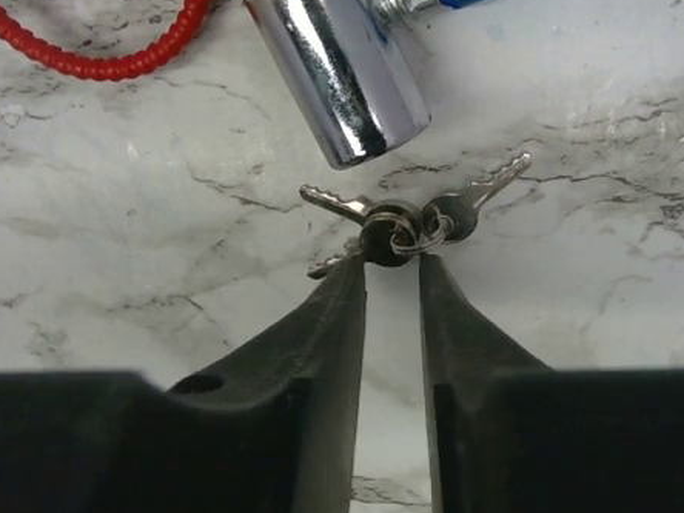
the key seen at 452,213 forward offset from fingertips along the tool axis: 1.2cm.
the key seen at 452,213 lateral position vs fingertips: 1.5cm to the right.
